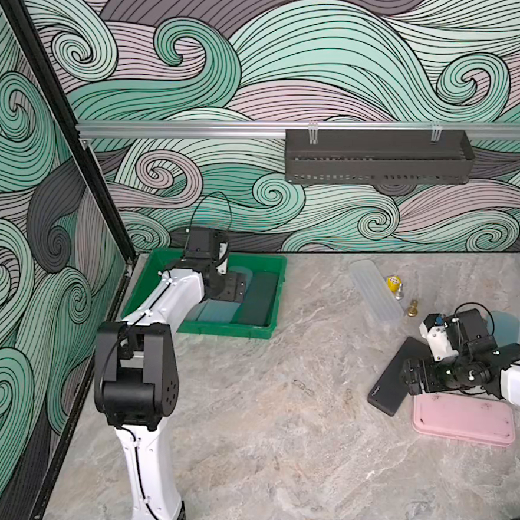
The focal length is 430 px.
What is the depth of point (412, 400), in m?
0.928
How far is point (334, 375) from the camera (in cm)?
99.1
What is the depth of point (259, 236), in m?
1.230
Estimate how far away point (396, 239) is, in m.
1.253
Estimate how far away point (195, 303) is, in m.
0.710
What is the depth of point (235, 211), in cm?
117.7
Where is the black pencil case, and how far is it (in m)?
(399, 378), 0.871 m
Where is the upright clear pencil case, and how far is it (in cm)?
(374, 289), 113.6 cm
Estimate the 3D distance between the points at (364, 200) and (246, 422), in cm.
63.5
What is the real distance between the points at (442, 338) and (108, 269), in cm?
89.0
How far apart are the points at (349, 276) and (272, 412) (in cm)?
43.7
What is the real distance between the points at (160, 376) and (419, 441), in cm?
57.7
